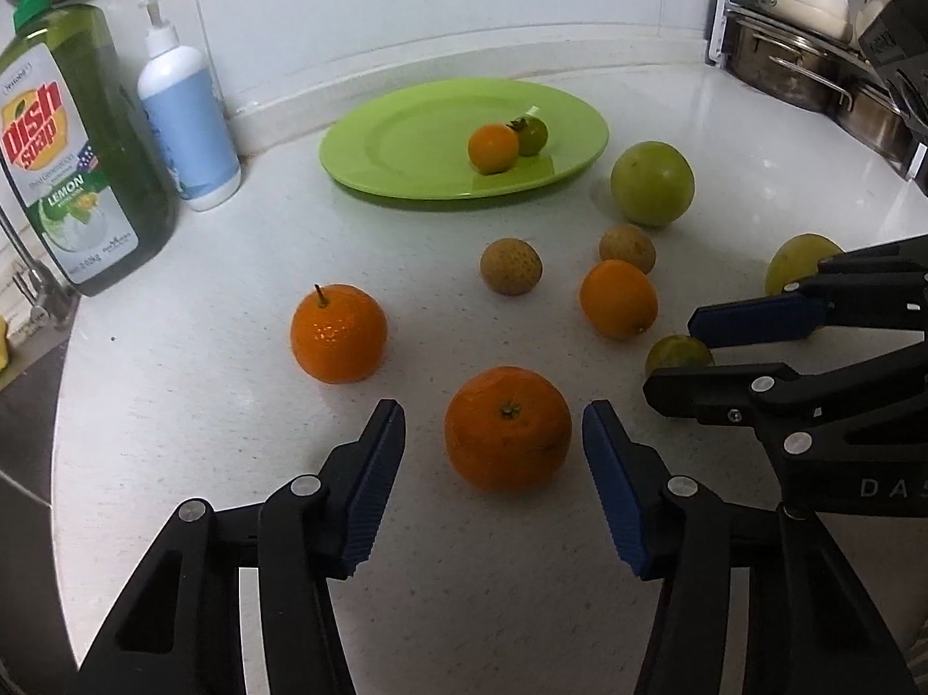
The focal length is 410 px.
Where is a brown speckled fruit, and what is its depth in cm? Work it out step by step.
Pixel: (510, 266)
Endpoints: (479, 267), (542, 267)
Apparent size = 542 - 479 = 63 px
Actual size ~ 2.9 cm
Depth = focal length * actual size / apparent size = 410 * 2.9 / 63 = 18.9 cm
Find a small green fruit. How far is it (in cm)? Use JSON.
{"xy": [532, 135], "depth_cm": 26.3}
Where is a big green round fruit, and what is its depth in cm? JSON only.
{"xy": [652, 183], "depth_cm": 20.1}
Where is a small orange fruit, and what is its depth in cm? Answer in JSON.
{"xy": [493, 148], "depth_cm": 24.3}
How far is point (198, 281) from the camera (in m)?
0.210
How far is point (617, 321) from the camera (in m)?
0.160
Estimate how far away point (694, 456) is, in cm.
13.6
